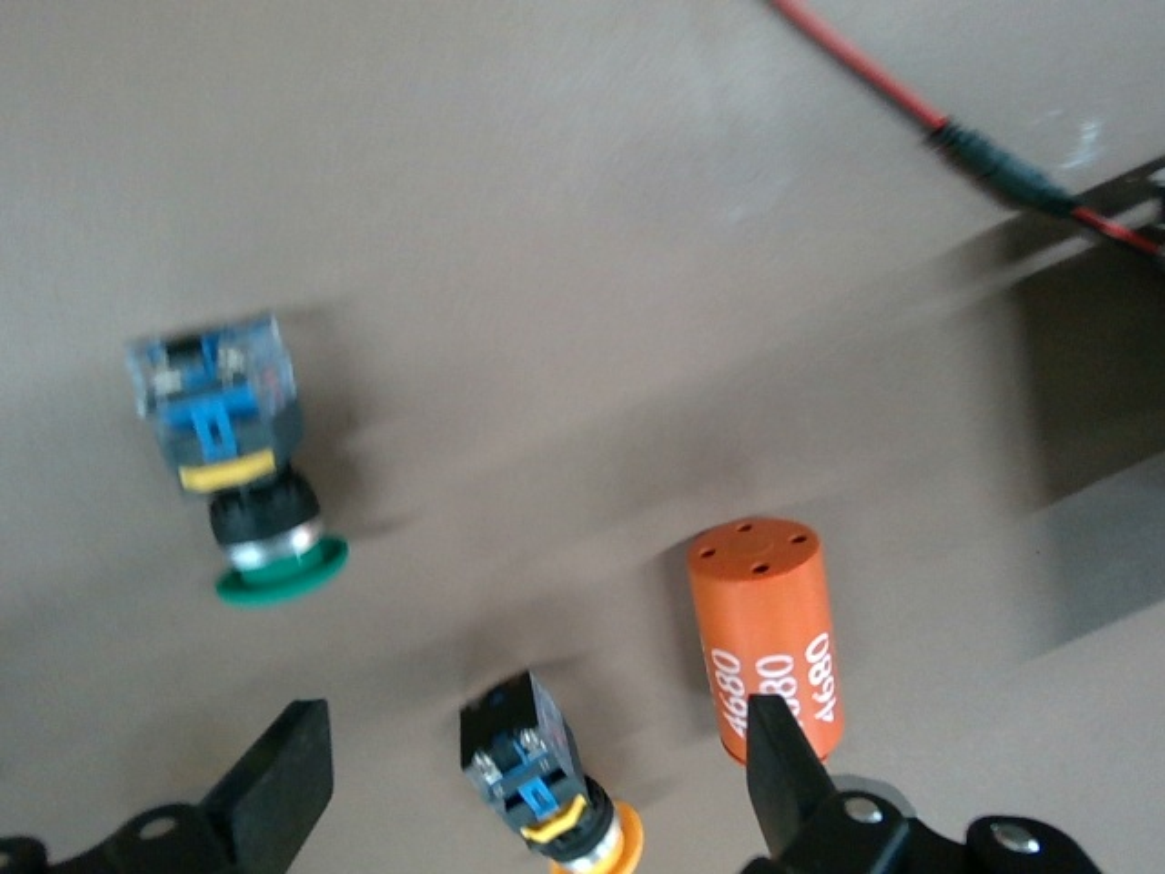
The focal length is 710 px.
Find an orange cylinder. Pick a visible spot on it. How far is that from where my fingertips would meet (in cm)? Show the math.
Where the fingertips would meet: at (544, 711), depth: about 16.4 cm
Orange cylinder: at (754, 569), depth: about 22.8 cm
Ahead = object depth - fingertip depth = 22.8 - 16.4 = 6.4 cm
Right of the fingertips: about 6.4 cm
Down from the fingertips: about -2.2 cm
Distance = sqrt(ahead^2 + right^2 + down^2) = sqrt(6.4^2 + 6.4^2 + (-2.2)^2) = 9.3 cm
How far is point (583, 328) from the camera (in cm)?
22.8
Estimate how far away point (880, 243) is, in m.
0.240
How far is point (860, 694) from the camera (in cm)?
29.4
